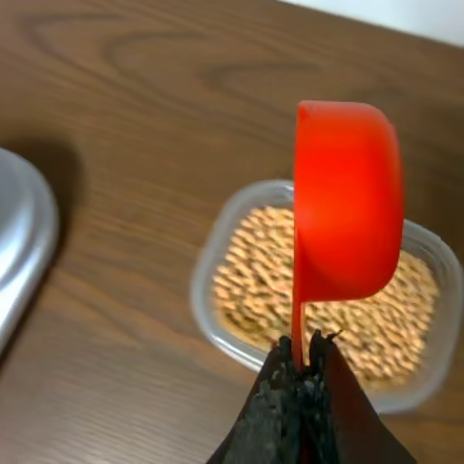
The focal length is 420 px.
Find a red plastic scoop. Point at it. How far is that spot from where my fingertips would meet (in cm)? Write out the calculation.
Where the fingertips would meet: at (291, 383), depth ≈ 9.5 cm
Red plastic scoop: at (349, 213), depth ≈ 9.8 cm
Ahead = object depth − fingertip depth = 9.8 − 9.5 = 0.3 cm
Right of the fingertips ≈ 1.4 cm
Down from the fingertips ≈ -3.9 cm
Straight-line distance = √(ahead² + right² + down²) = √(0.3² + 1.4² + (-3.9)²) = 4.2 cm
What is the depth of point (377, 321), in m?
0.273
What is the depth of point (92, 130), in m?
0.375
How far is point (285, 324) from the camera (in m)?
0.269
